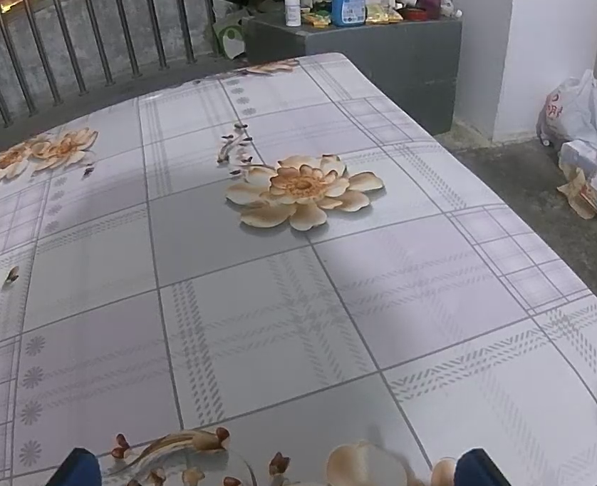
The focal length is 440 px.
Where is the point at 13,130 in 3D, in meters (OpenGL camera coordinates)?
(-1.436, 0.661, -1.885)

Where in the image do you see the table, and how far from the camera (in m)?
[258, 312], 0.236 m

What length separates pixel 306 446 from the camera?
0.571 ft

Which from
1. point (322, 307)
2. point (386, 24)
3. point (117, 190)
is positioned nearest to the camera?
point (322, 307)

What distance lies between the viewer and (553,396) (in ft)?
0.605

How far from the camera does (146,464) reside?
169 millimetres

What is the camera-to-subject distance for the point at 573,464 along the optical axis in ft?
0.511

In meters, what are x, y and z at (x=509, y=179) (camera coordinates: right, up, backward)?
(0.616, 0.211, -1.189)

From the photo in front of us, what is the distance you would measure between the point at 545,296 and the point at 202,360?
0.204 metres

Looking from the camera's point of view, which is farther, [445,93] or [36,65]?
[36,65]

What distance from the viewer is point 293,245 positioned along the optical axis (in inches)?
10.86

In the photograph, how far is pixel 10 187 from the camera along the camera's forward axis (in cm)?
38.3

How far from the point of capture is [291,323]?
0.750ft

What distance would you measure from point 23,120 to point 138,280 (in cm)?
229.2

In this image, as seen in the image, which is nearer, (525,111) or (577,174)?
(577,174)

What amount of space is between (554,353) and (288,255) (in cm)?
16.6

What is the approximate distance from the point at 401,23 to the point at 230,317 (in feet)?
3.597

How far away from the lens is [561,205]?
1101 millimetres
